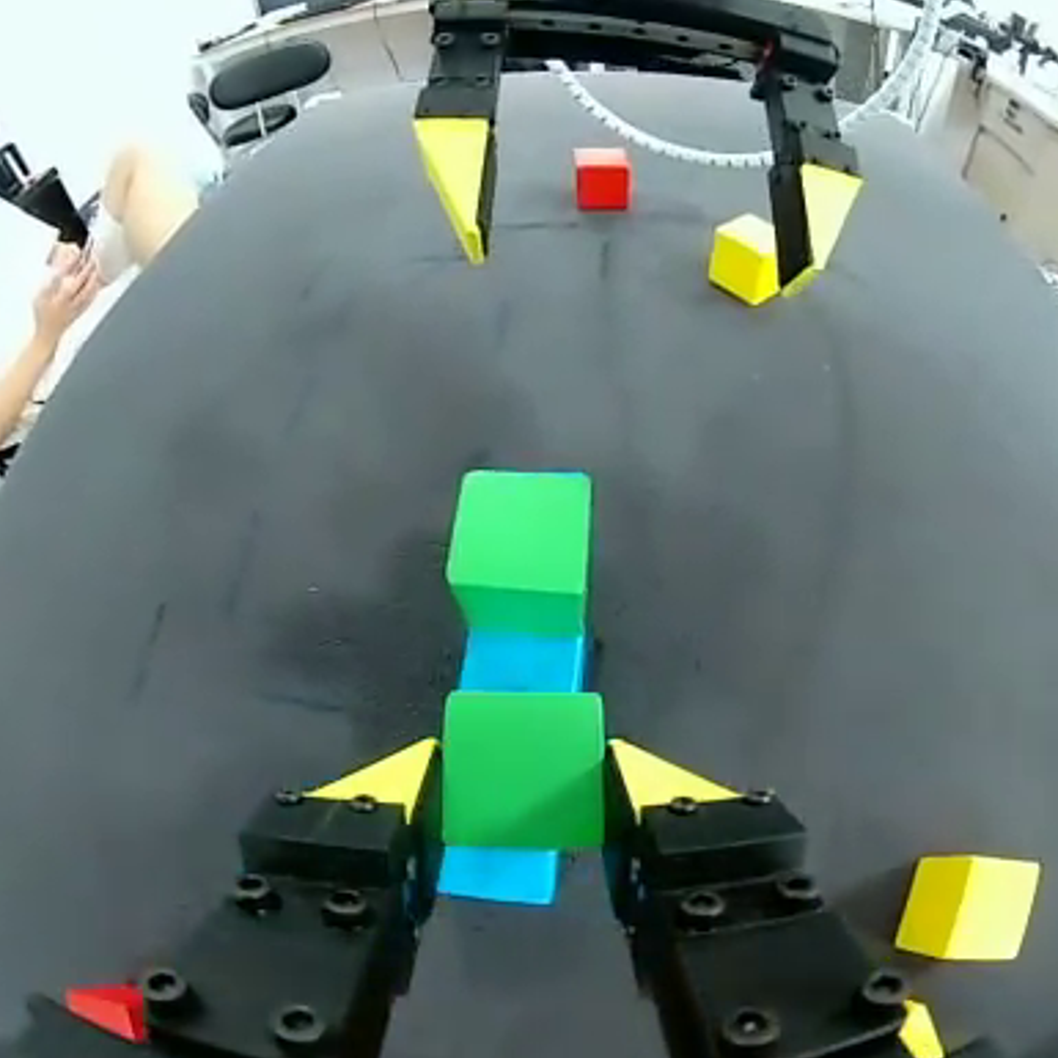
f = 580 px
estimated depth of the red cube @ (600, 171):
28 centimeters
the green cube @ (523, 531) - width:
3 centimeters
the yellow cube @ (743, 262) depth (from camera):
24 centimeters
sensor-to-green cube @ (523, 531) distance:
13 centimeters
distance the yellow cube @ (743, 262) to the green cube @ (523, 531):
19 centimeters
